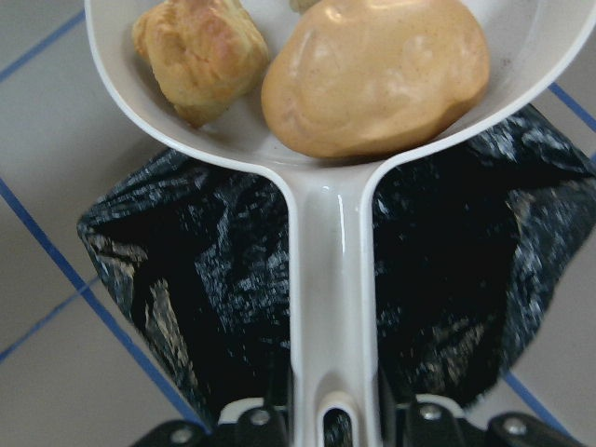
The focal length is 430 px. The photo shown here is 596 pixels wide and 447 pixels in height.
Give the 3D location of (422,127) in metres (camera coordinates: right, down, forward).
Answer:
(0.046, -0.036, 0.162)

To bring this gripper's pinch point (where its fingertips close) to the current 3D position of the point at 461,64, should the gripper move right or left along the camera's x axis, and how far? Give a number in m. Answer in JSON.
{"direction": "right", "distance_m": 0.048}

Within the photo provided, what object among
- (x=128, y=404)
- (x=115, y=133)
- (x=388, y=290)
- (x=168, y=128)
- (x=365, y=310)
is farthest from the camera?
(x=115, y=133)

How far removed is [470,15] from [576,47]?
41 millimetres

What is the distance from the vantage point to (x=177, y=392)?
0.39 metres

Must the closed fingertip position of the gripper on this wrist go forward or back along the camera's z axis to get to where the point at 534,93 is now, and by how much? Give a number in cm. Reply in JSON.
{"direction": "back", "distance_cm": 1.9}

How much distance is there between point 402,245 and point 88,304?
0.29 m

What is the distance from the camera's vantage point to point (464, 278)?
31.6 cm

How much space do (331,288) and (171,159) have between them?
0.22 m

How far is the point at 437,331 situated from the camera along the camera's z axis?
314 mm

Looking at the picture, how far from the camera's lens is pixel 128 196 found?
0.32 meters

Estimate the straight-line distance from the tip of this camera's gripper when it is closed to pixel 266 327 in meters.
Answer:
0.17

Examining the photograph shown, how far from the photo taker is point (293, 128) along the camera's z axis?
17.2 centimetres

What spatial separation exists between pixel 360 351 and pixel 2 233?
41.1cm

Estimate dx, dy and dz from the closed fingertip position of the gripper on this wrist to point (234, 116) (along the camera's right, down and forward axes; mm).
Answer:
(-44, -109, 50)

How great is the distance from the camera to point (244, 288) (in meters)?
0.32

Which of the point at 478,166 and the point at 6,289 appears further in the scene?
the point at 6,289

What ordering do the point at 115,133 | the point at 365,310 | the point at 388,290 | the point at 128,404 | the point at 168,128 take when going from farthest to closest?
the point at 115,133 > the point at 128,404 > the point at 388,290 > the point at 168,128 > the point at 365,310

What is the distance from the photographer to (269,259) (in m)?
0.33

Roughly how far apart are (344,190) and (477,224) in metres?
0.21

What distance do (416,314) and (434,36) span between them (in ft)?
0.70

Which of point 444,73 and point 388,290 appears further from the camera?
point 388,290

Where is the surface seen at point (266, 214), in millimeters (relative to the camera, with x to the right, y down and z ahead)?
(-25, -7, 328)

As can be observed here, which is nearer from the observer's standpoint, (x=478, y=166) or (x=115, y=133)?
(x=478, y=166)

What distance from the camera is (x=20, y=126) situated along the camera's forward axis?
43.0cm

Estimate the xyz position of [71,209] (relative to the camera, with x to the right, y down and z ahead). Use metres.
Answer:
(-0.221, -0.013, 0.417)

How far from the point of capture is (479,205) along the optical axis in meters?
0.32
